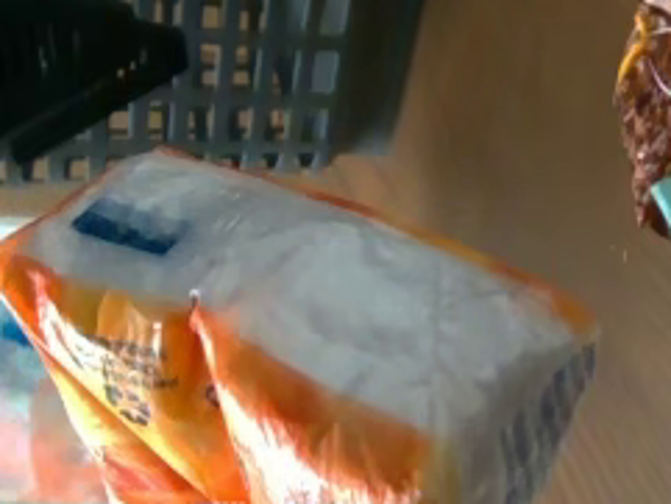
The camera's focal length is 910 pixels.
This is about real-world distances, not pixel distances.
Point (196, 388) and point (341, 471) are 2.3 centimeters apart.
Point (246, 90) lies at a distance from point (18, 391) of about 71.0 centimeters.
Of point (18, 391) and point (196, 388), the camera is closer to point (196, 388).
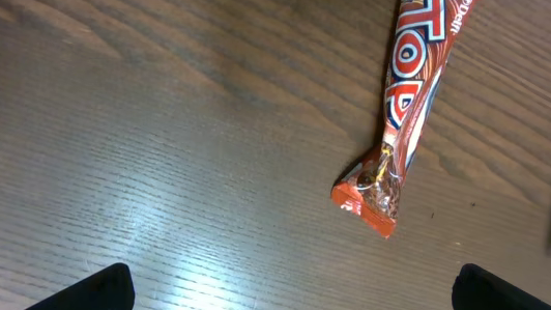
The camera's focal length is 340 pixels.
Point (405, 159) and point (67, 190) are 23.4 centimeters apart.
Point (322, 25) lies at a distance from point (111, 5) of about 13.6 centimeters.
